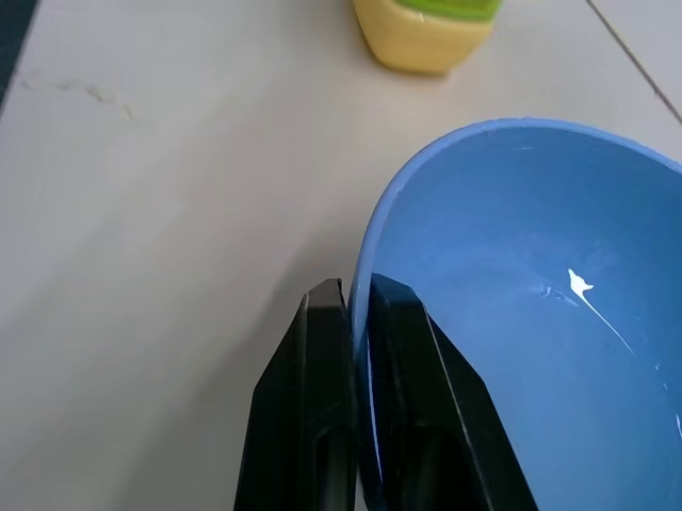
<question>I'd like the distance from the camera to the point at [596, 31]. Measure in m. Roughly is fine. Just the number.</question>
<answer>0.29</answer>
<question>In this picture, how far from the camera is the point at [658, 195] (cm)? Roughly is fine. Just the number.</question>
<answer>12</answer>
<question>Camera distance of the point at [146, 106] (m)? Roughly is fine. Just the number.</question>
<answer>0.18</answer>
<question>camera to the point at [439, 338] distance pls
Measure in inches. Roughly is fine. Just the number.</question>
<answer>3</answer>
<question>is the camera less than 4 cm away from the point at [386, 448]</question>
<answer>no</answer>
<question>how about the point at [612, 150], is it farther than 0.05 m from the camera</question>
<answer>yes</answer>
